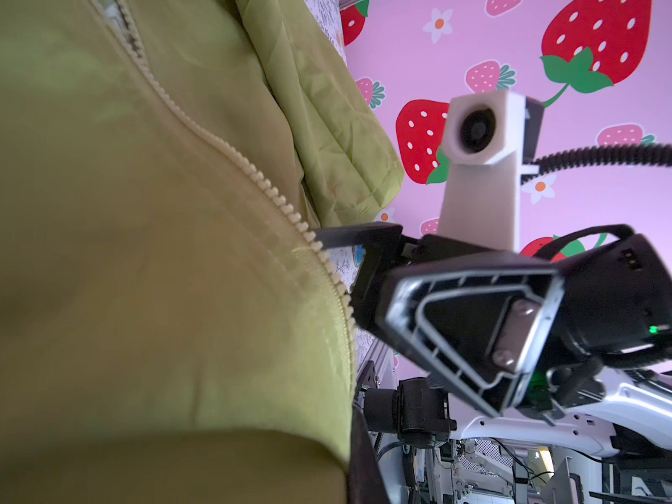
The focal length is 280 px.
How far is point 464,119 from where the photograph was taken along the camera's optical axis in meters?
0.152

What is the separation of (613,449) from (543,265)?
0.393 m

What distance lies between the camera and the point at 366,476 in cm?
6.4

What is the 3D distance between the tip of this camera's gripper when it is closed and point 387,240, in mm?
105

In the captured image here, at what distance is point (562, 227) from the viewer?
1.922ft

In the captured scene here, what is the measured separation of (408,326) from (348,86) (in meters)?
0.348

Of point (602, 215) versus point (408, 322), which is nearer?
point (408, 322)

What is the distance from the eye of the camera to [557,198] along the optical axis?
583 millimetres

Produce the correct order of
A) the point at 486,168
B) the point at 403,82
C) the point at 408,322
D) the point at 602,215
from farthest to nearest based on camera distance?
1. the point at 403,82
2. the point at 602,215
3. the point at 486,168
4. the point at 408,322

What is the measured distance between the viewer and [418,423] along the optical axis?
39.7 cm

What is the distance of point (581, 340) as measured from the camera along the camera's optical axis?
0.539ft

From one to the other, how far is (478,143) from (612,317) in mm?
121

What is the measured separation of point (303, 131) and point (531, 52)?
0.569 meters

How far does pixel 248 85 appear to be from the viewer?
0.821ft

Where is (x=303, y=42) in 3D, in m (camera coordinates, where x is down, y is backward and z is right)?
(-0.215, -0.323, -0.036)

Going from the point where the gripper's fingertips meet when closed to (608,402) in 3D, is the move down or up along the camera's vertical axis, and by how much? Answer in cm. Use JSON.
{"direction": "down", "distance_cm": 7.0}

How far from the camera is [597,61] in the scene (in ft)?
1.752

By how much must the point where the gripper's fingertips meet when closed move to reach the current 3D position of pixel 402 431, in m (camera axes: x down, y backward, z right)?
(0.200, -0.320, 0.099)

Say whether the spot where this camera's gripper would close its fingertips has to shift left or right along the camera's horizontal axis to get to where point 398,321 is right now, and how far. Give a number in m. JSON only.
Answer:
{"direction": "right", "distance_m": 0.017}

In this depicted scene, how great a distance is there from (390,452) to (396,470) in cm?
5.6

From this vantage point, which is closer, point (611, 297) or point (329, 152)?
point (611, 297)

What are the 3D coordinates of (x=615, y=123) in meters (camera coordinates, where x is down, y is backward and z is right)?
(-0.230, -0.533, 0.536)

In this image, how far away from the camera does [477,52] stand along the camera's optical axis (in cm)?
60.7

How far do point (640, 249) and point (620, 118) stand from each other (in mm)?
575

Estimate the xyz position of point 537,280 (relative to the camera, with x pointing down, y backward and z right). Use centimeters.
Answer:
(1.1, -11.2, 8.2)

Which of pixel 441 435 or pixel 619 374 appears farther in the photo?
pixel 441 435

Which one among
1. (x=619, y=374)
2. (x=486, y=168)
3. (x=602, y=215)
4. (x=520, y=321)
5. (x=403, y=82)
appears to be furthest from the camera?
(x=403, y=82)
